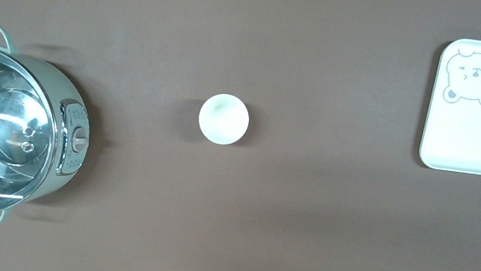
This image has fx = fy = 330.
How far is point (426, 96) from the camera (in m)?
0.574
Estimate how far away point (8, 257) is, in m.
0.653
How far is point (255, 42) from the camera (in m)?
0.573
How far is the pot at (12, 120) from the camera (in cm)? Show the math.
Actual span: about 24.8 cm
Edges: (12, 40), (12, 207)
Span in pixels = 207 - 40 = 167 px
Distance from the camera = focal length * actual span / span in pixels = 330 * 24.8 / 167 = 49.0 cm
